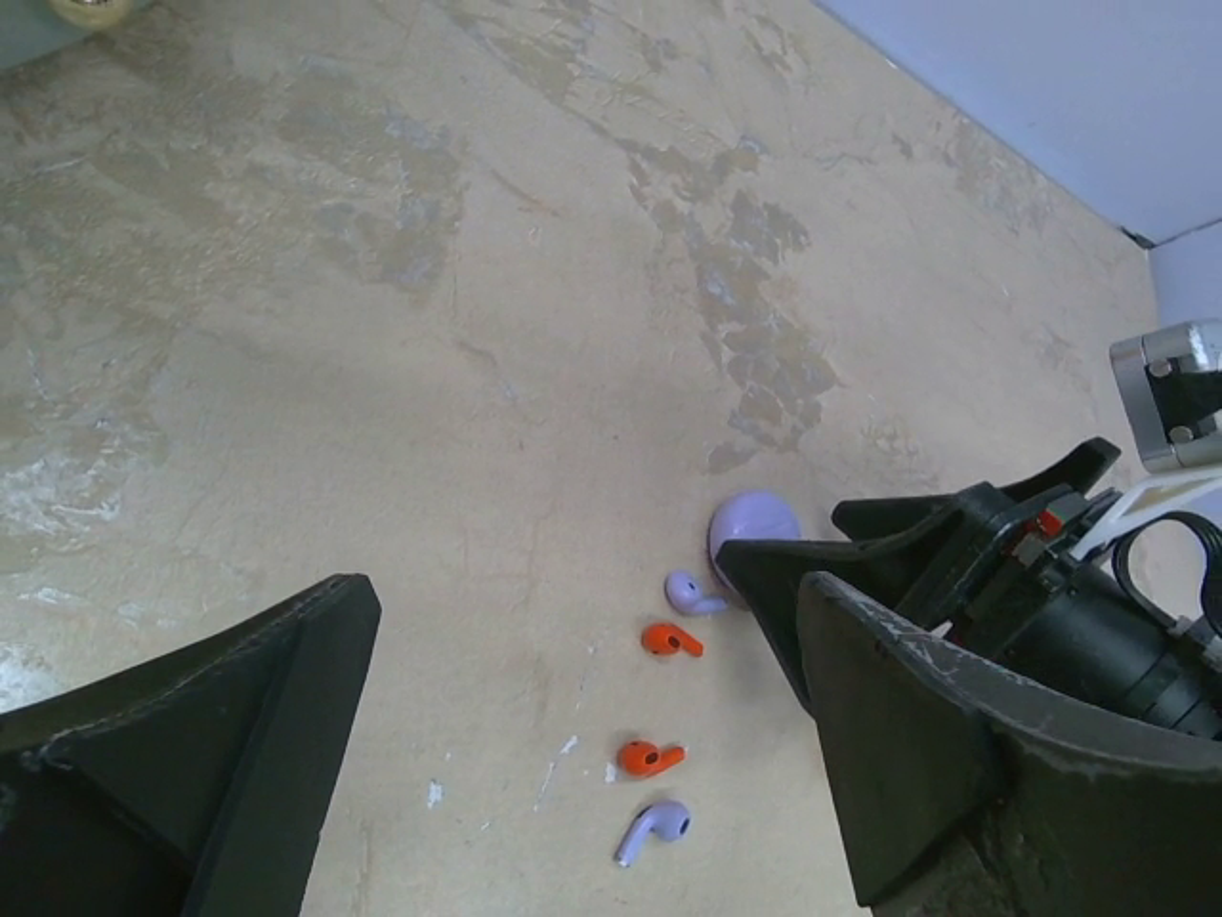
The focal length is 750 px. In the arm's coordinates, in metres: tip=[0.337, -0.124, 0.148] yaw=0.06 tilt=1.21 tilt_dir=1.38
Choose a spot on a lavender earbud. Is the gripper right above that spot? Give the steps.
Lavender earbud: pixel (669, 820)
Going straight down, the gripper lands at: (379, 633)
Error right in the image ≈ 0.119 m
Error up in the image ≈ -0.067 m
Image right, in the arm's axes = (cos(yaw), sin(yaw)) = (cos(0.06), sin(0.06)) = (0.998, 0.060)
Image up, in the arm's axes = (-sin(yaw), cos(yaw)) = (-0.060, 0.998)
Move = error right · image right + error up · image up = 0.119 · (0.998, 0.060) + (-0.067) · (-0.060, 0.998) = (0.123, -0.060) m
New position = tip + move = (0.337, -0.124) + (0.123, -0.060) = (0.460, -0.184) m
Length of the move = √(0.123² + (-0.060)²) = 0.137 m
Lined up (within 0.02 m)? 0.137 ≥ 0.02, so no
